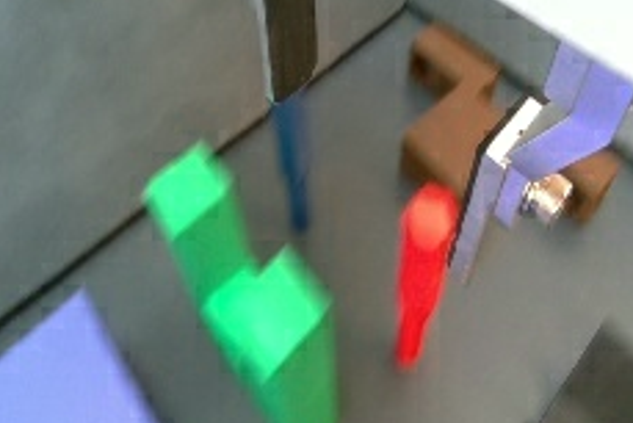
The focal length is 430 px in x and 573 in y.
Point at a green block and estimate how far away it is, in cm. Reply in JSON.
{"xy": [194, 205], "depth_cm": 20.1}
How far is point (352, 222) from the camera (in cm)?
32.4
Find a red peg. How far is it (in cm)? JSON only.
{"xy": [429, 222], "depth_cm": 19.4}
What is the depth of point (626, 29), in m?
0.063
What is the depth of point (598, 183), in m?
0.296
